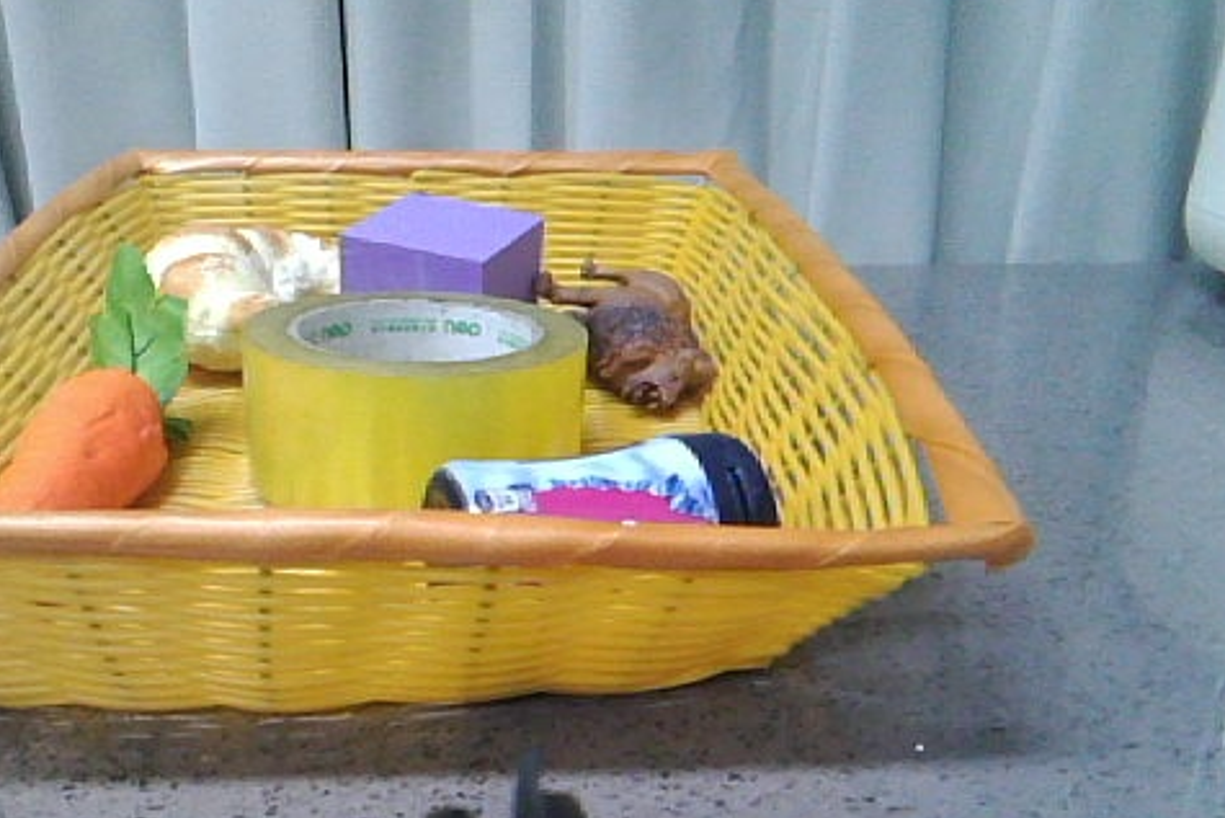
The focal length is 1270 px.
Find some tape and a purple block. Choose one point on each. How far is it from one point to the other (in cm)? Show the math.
Tape: at (372, 390), depth ≈ 36.1 cm
Purple block: at (424, 241), depth ≈ 46.7 cm
Gap across the image ≈ 6.9 cm
Depth gap = 46.7 − 36.1 = 10.6 cm
Total distance = √(gap across the image² + depth gap²) = √(6.9² + 10.6²) = 12.6 cm
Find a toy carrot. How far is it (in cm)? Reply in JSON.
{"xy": [91, 452], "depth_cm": 37.0}
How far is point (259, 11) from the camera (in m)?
0.694
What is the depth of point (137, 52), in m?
0.718
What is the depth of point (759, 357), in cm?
43.1
